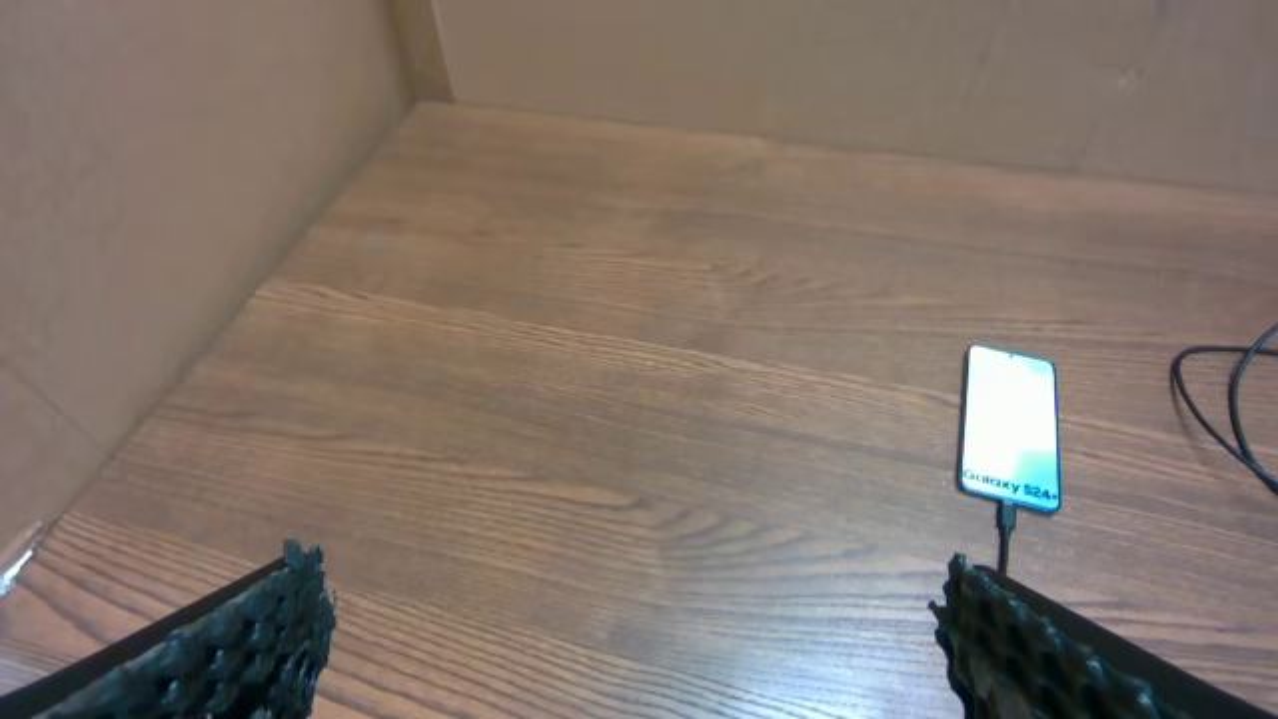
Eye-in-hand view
[request] Range to the phone near <1009, 460>?
[reply] 53.2 cm
[request] Before I do anything, I need to know how wide the phone near <1009, 460> is.
[reply] 7.8 cm
